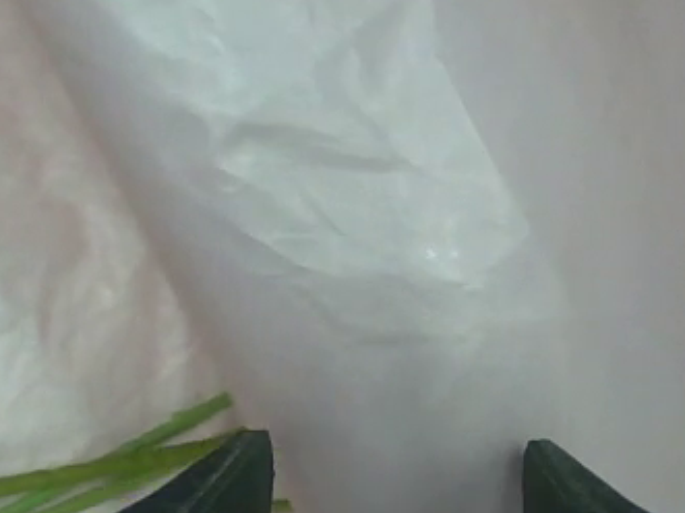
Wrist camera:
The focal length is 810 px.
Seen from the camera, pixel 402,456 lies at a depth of 15.2 centimeters.
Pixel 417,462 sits 15.2 centimeters from the camera.
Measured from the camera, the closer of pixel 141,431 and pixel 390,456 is pixel 390,456.
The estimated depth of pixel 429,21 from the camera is 18.0 centimeters.
